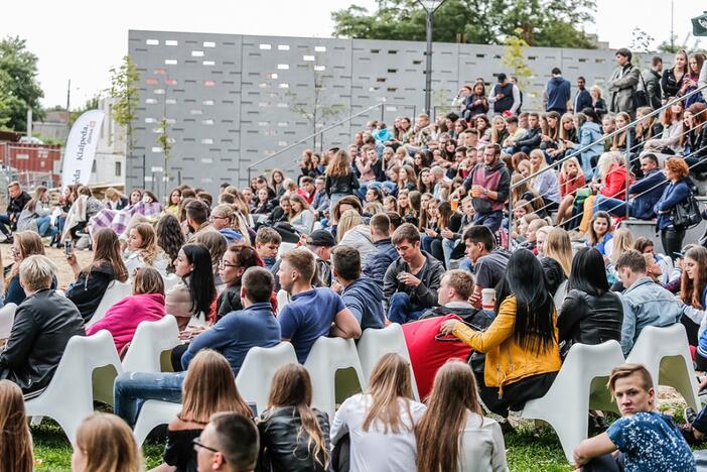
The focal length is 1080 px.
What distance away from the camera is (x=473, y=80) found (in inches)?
1203

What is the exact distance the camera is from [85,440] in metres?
3.92

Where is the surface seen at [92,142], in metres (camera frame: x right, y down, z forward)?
(-6.02, -2.15, 24.98)

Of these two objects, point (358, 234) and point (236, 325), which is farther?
point (358, 234)

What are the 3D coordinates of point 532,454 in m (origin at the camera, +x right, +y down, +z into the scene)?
(1.15, 1.41, 6.99)

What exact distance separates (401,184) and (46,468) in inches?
414

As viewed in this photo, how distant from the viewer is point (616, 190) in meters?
12.9

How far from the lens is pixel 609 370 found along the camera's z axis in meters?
6.75

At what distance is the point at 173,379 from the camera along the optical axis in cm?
624

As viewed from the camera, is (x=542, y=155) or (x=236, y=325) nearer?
(x=236, y=325)

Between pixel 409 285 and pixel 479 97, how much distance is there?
12.4 m

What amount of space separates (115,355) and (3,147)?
1117 inches

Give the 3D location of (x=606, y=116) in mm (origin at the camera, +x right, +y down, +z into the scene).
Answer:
(3675, -1732, 15742)

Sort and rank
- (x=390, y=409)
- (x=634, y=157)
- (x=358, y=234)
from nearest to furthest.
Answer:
(x=390, y=409), (x=358, y=234), (x=634, y=157)

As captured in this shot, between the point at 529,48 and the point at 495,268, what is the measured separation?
75.3 feet

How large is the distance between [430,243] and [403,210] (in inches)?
29.3

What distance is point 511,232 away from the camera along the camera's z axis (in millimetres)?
12969

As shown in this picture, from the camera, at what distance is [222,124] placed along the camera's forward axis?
29.9 m

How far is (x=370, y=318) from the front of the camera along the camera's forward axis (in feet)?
24.0

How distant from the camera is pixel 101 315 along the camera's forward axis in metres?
8.22

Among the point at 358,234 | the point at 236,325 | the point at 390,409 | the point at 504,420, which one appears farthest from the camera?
the point at 358,234

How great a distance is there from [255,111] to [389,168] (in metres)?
12.8

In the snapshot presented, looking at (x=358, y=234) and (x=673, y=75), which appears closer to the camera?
(x=358, y=234)
